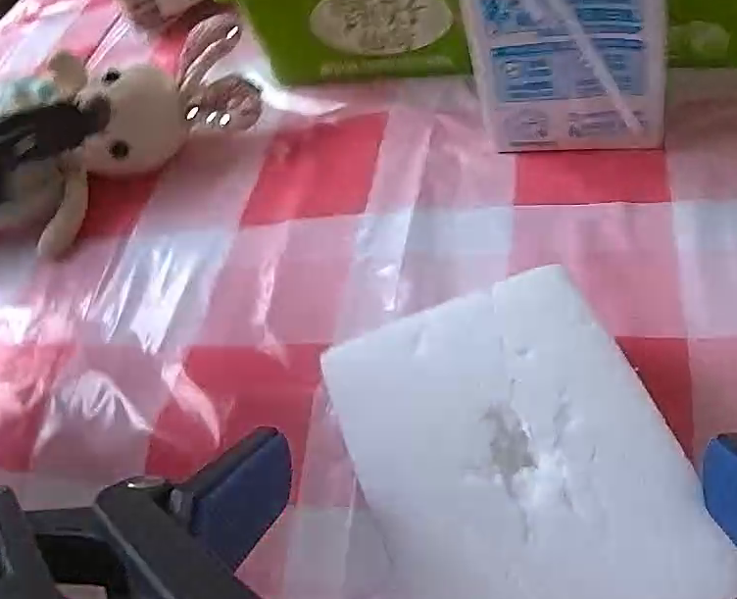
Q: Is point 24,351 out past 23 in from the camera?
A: No
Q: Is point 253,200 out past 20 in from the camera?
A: No
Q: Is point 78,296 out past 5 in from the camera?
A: Yes
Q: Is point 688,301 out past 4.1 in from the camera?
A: Yes
